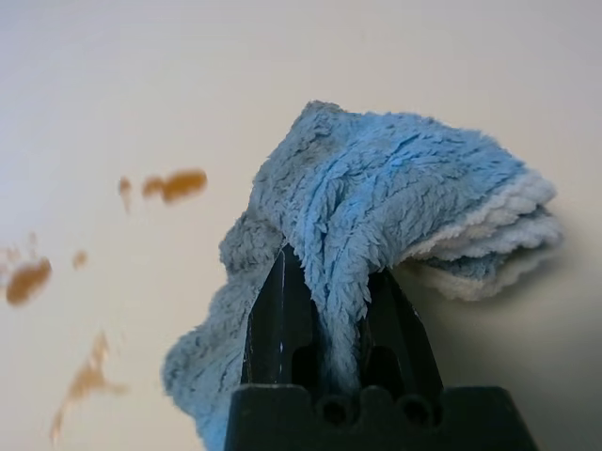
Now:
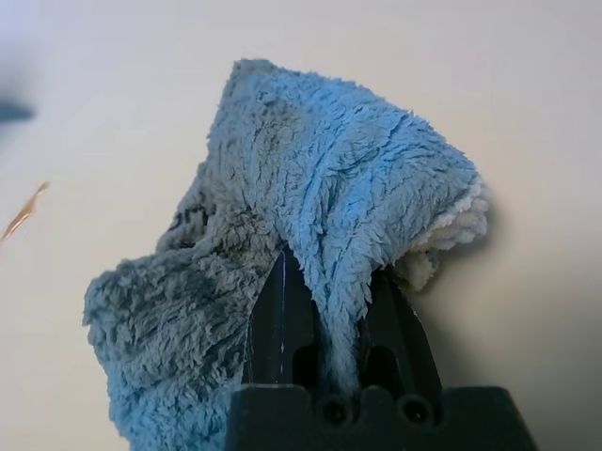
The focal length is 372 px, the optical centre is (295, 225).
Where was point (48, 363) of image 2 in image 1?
out of view
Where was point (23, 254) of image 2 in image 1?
out of view
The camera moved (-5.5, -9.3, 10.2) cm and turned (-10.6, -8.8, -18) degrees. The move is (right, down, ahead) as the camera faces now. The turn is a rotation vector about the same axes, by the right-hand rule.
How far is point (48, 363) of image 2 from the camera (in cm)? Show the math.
In image 1: out of view, so can't triangulate
Estimated depth ≈ 16.9 cm
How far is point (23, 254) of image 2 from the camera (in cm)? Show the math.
In image 1: out of view, so can't triangulate
Estimated depth ≈ 21.4 cm
